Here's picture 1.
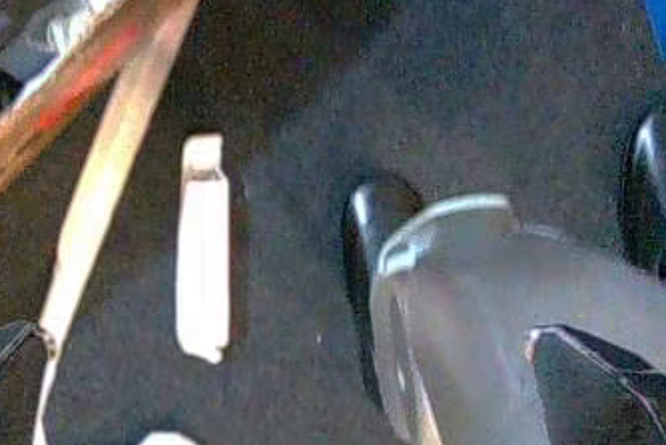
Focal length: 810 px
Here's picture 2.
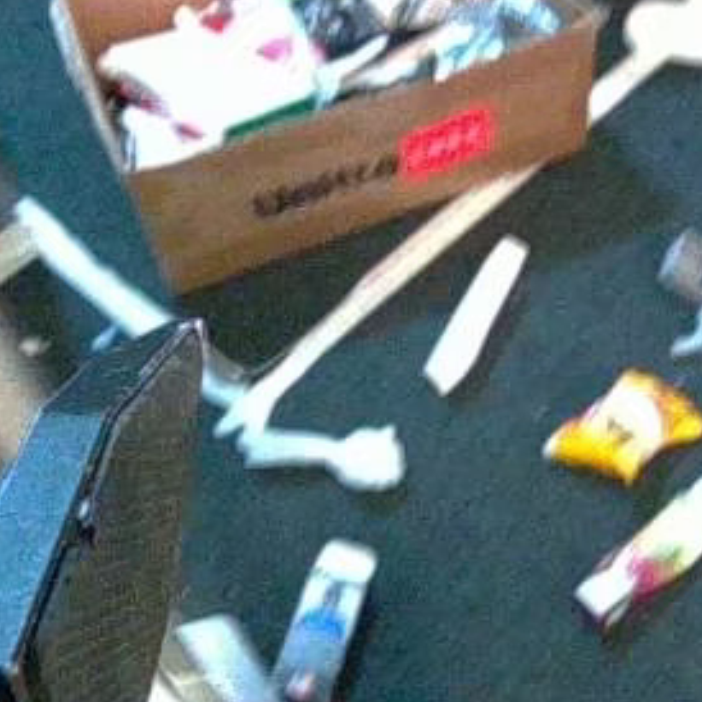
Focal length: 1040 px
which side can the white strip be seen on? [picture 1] Left
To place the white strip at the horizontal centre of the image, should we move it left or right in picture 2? Left
